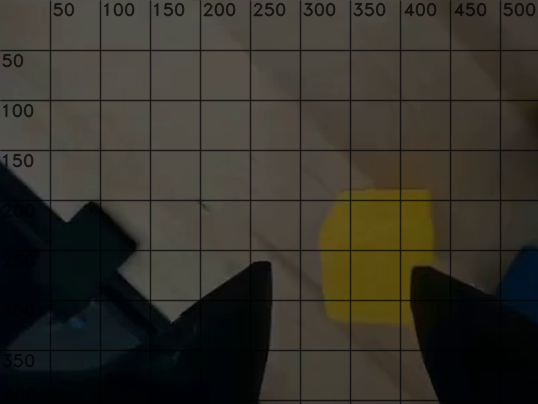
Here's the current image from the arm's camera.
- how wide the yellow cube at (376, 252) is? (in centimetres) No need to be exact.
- approx. 3 cm
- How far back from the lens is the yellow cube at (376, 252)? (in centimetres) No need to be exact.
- approx. 12 cm
